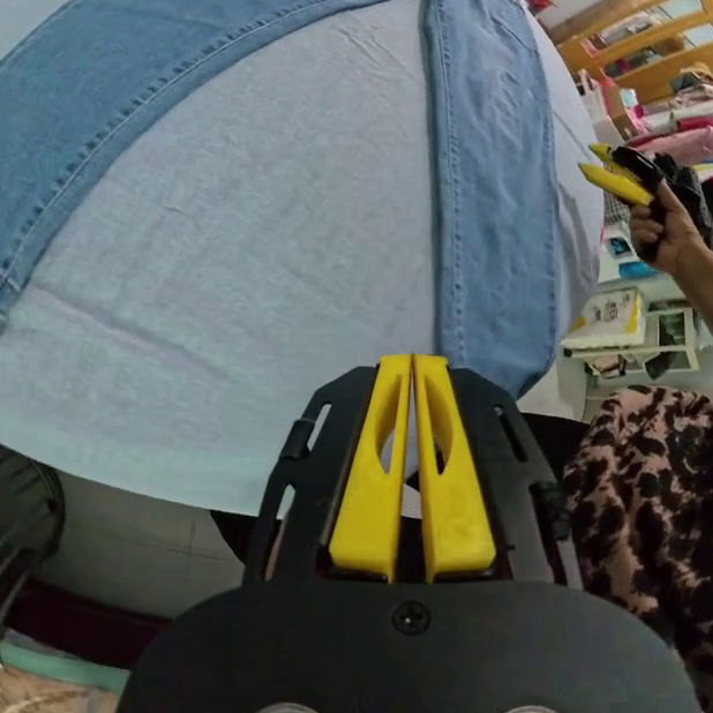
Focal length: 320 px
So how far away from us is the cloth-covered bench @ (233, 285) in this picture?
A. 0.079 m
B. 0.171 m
B
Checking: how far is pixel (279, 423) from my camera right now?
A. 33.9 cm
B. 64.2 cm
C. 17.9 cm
C
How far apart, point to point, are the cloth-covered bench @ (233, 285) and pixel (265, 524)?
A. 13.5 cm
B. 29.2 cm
A
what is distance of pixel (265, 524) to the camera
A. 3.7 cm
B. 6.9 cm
B
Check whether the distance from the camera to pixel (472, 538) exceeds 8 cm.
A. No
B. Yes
A
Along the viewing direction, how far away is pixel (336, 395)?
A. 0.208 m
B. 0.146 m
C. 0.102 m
C
